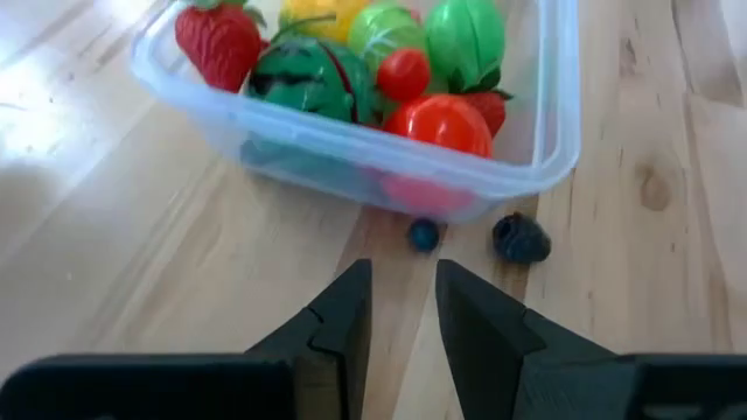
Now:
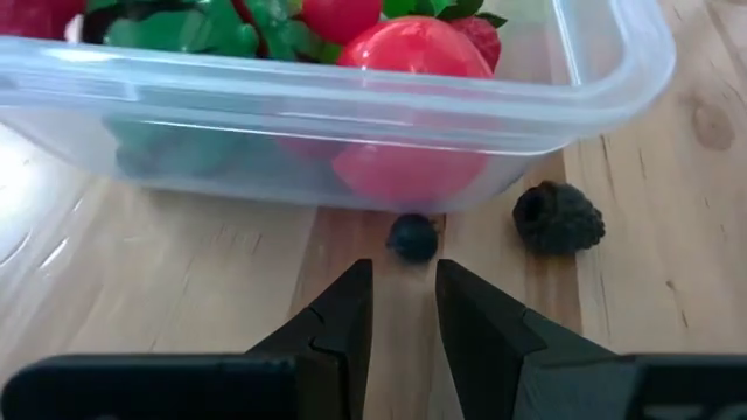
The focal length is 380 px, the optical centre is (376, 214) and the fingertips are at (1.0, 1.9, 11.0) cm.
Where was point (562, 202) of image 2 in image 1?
[522, 229]
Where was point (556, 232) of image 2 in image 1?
[516, 248]
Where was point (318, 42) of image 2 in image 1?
[383, 100]
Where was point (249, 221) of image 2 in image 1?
[317, 205]
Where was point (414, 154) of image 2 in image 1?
[430, 186]
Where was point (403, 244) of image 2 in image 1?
[416, 240]
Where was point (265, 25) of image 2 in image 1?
[358, 93]
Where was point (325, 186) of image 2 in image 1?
[372, 193]
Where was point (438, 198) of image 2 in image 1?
[442, 213]
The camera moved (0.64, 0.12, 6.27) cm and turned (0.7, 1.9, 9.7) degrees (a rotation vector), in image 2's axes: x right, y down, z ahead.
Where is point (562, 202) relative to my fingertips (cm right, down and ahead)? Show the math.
Match in image 1: (522, 229)
Lens distortion: small
With the camera's turn undone = (522, 229) rotated by (-0.7, -1.9, -9.7) degrees = (509, 210)
Disparity in x = 509 - 562 = -53 px
Pixels from centre = 509 - 376 = 133 px
Depth = (focal length · move right - pixels from centre · move ahead) / disparity = (380 · 0.64 - 133 · 6.27) / (-53) = (243.2 - 833.91) / (-53) = -590.71 / (-53) = 11.1 cm
Right of the camera = (x - centre x) · depth / focal length = (562 - 376) · 11.1 / 380 = 5.4 cm
Down from the camera = (y - centre y) · depth / focal length = (202 - 214) · 11.1 / 380 = -0.4 cm
From the fingertips = (right, down, depth) - fingertips = (5.4, -0.4, 11.1) - (1.0, 1.9, 11.0) = (4.4, -2.3, 0.1) cm
Between the fingers? no
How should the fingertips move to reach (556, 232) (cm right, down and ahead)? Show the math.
Match in image 1: (516, 248)
Lens distortion: small
With the camera's turn undone = (516, 248) rotated by (-0.7, -1.9, -9.7) degrees = (506, 229)
Disparity in x = 506 - 556 = -50 px
Pixels from centre = 506 - 376 = 130 px
Depth = (focal length · move right - pixels from centre · move ahead) / disparity = (380 · 0.64 - 130 · 6.27) / (-50) = (243.2 - 815.1) / (-50) = -571.9 / (-50) = 11.4 cm
Right of the camera = (x - centre x) · depth / focal length = (556 - 376) · 11.4 / 380 = 5.4 cm
Down from the camera = (y - centre y) · depth / focal length = (232 - 214) · 11.4 / 380 = 0.5 cm
From the fingertips = (right, down, depth) - fingertips = (5.4, 0.5, 11.4) - (1.0, 1.9, 11.0) = (4.4, -1.4, 0.4) cm
Between the fingers? maybe
